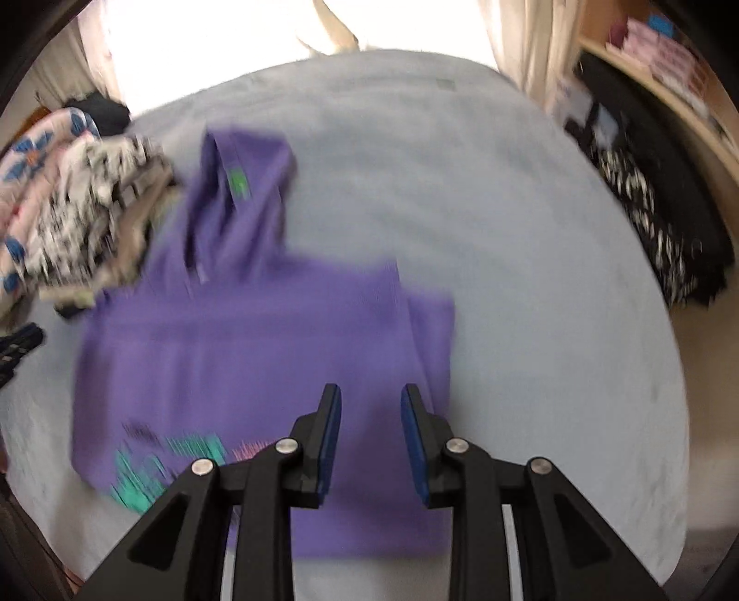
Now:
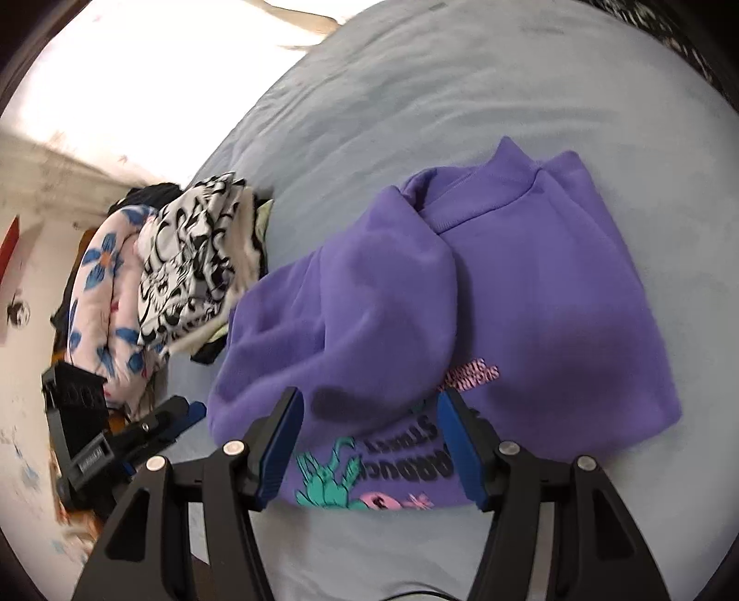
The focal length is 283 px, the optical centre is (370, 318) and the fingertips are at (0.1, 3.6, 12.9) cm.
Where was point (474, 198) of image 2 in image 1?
[332, 300]
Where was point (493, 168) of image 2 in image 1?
[365, 281]
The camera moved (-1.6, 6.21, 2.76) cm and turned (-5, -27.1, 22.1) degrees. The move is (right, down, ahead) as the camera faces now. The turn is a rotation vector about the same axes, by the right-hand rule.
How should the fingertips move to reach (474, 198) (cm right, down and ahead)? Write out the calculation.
Match in image 1: (332, 300)
Lens distortion: too large to triangulate
Depth by eye ≈ 23.4 cm
Right of the camera ≈ 9.7 cm
Down from the camera ≈ -11.2 cm
Offset = (right, down, depth) - fingertips = (9.7, -11.2, 23.4) - (0.1, 3.6, 12.9) = (9.6, -14.8, 10.5) cm
Between the fingers? no
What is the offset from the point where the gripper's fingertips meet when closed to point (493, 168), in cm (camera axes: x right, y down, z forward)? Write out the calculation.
Match in image 1: (365, 281)
Lens distortion: too large to triangulate
Depth by eye ≈ 21.6 cm
Right of the camera ≈ 11.4 cm
Down from the camera ≈ -13.8 cm
Offset = (right, down, depth) - fingertips = (11.4, -13.8, 21.6) - (0.1, 3.6, 12.9) = (11.3, -17.4, 8.7) cm
Between the fingers? no
